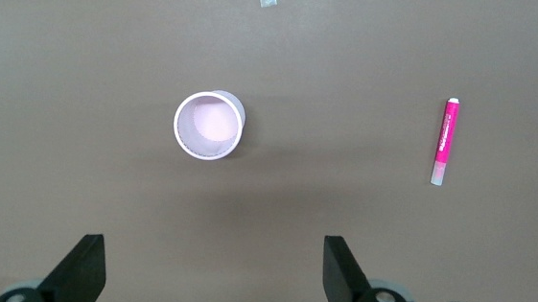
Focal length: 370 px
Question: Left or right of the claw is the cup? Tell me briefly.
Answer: The cup? left.

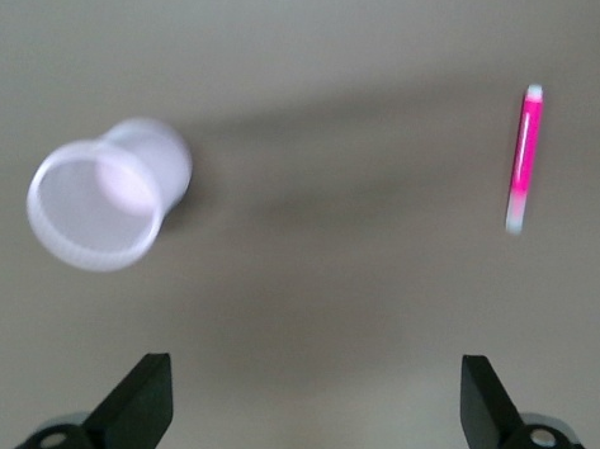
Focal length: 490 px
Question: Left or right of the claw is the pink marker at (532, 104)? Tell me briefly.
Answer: The pink marker? right.

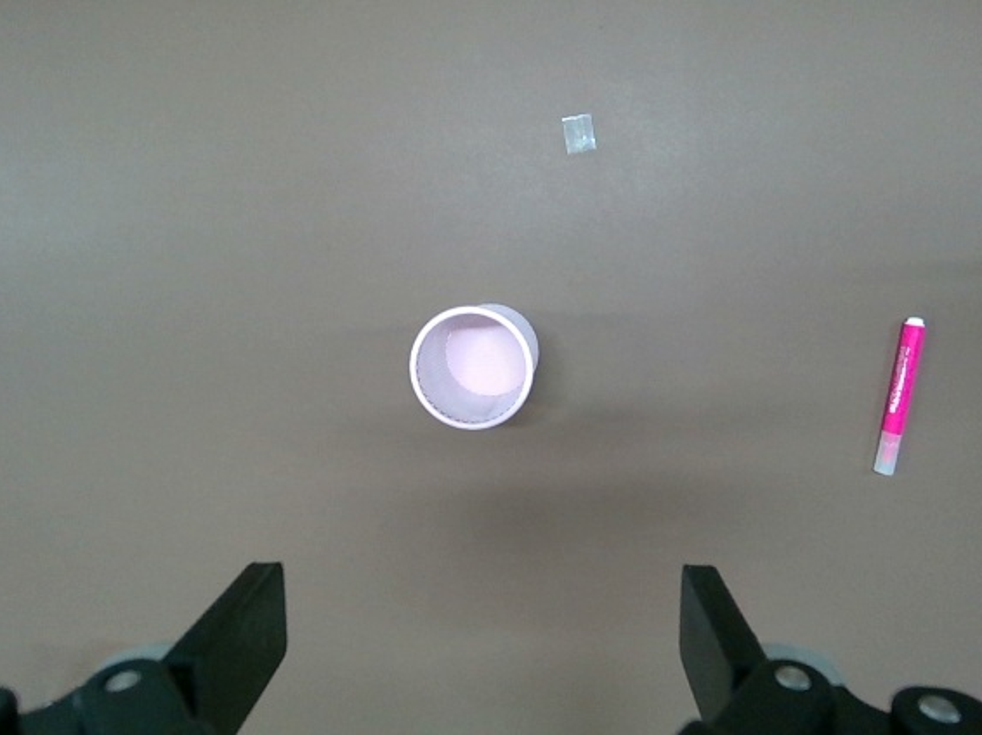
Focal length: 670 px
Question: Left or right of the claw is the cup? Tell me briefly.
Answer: The cup? left.

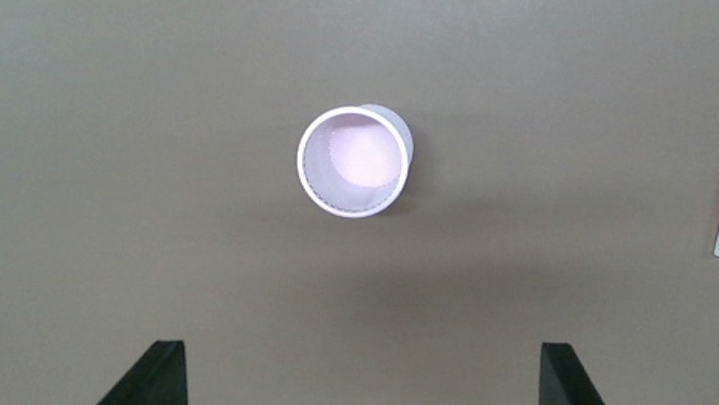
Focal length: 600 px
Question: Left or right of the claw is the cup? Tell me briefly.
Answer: The cup? left.

